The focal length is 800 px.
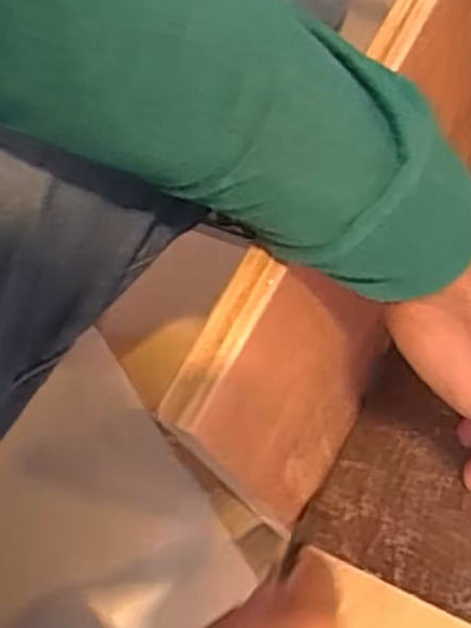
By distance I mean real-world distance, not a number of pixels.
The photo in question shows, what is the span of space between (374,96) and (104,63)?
0.358ft

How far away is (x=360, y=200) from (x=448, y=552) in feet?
0.730

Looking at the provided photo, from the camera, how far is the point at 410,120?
0.286m

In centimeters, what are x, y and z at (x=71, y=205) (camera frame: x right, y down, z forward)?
(-6.6, -4.4, 32.4)

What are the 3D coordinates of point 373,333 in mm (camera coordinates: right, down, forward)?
(84, 12, 487)

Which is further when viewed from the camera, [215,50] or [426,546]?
[426,546]

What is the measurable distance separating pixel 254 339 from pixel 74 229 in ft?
0.286

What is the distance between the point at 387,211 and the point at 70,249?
13.3 cm

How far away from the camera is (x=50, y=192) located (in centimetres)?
31.5

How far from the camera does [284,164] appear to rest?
268mm

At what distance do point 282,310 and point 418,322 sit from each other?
0.056 meters

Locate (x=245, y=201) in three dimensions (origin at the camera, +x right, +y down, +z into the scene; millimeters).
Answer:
(3, -40, 281)

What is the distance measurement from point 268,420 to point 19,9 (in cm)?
21.9

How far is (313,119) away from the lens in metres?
0.271

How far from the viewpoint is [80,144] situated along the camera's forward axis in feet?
0.865

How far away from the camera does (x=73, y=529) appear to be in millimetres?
616

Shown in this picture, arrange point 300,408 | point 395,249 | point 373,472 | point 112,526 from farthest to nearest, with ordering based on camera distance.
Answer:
point 112,526 → point 373,472 → point 300,408 → point 395,249

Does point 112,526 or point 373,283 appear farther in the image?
point 112,526

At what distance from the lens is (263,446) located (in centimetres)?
37.7

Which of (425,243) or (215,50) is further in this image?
(425,243)

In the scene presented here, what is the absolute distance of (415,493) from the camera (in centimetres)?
44.8

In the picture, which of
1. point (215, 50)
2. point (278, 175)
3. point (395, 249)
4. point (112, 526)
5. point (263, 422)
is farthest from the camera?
point (112, 526)

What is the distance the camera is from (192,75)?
9.42 inches
